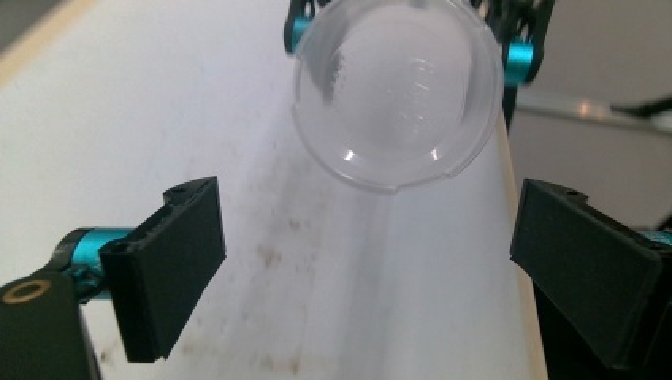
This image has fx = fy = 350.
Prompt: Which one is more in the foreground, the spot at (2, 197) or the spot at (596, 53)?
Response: the spot at (2, 197)

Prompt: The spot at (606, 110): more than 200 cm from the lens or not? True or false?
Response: false

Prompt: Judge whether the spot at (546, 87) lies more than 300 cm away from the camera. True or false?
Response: false

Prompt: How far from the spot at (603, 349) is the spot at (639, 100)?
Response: about 152.1 cm

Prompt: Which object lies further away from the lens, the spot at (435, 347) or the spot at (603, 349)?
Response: the spot at (435, 347)

